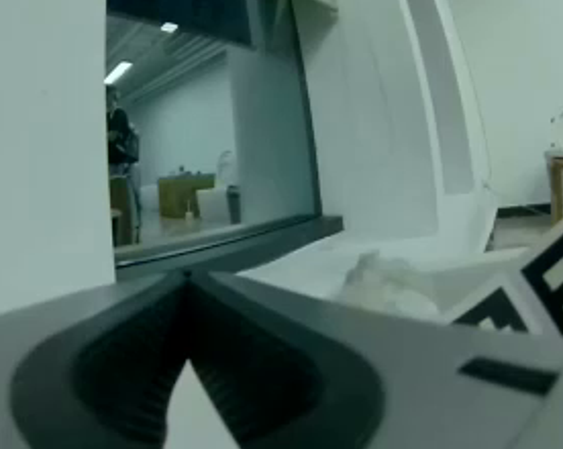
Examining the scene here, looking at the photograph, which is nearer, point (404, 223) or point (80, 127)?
point (80, 127)

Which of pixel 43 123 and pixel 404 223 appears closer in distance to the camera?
pixel 43 123

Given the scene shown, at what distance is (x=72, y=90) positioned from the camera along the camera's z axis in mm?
187

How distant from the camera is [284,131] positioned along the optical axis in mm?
1092

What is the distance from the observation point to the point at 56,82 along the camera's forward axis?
176mm

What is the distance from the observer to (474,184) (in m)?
1.758

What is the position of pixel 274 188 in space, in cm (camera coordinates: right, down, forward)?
(-2.4, -12.9, 115.2)

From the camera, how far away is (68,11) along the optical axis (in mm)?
170

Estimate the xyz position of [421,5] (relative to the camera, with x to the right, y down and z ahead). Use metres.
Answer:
(0.945, -1.244, 1.578)

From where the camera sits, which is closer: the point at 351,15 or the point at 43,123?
the point at 43,123

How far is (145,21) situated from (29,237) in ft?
2.564

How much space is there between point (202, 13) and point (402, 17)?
2.171 feet

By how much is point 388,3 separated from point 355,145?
0.486 m

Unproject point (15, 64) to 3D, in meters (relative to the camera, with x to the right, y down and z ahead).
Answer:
(-0.192, -0.107, 0.148)

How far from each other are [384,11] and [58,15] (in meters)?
1.018

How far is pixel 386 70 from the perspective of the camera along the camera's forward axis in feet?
2.993

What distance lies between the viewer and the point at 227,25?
923mm

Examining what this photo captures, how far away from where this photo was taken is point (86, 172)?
0.680 feet

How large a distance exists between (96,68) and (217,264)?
1.675 feet

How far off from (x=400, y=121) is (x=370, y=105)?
0.360ft

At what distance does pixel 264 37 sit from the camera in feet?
3.400
